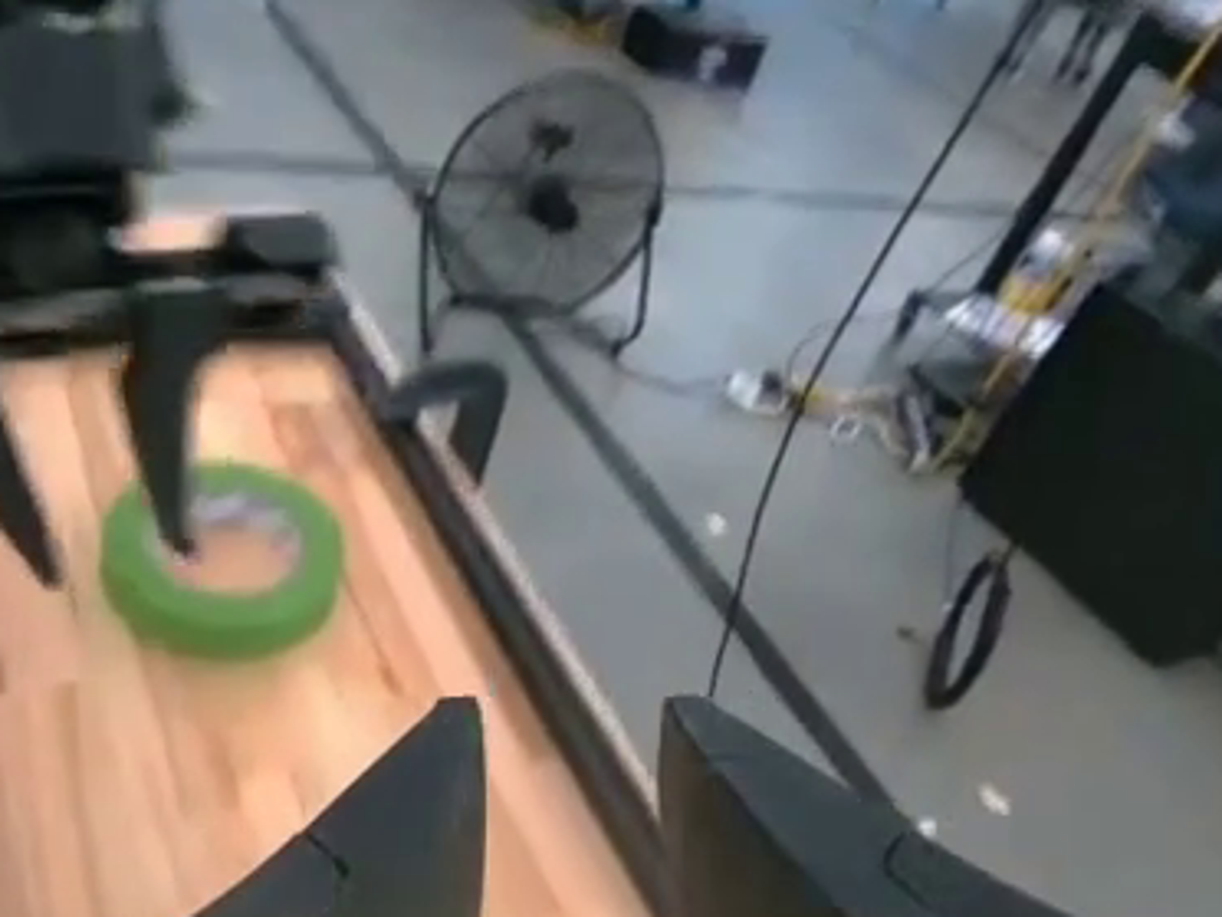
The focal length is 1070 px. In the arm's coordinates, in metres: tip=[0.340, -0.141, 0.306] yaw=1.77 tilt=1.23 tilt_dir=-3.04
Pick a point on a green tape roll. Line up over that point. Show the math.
Green tape roll: at (208, 622)
Where the gripper would land: below the image
Gap right in the image ≈ -0.068 m
Gap up in the image ≈ 0.290 m
Image right, in the arm's axes = (cos(yaw), sin(yaw)) = (cos(1.77), sin(1.77)) = (-0.198, 0.980)
Image up, in the arm's axes = (-sin(yaw), cos(yaw)) = (-0.980, -0.198)
Move = gap right × image right + gap up × image up = -0.068 × (-0.198, 0.980) + 0.290 × (-0.980, -0.198) = (-0.271, -0.124) m
New position = tip + move = (0.340, -0.141) + (-0.271, -0.124) = (0.069, -0.265) m
Distance to move = √((-0.271)² + (-0.124)²) = 0.298 m
Lined up before the move (within 0.02 m)? 0.298 ≥ 0.02, so no
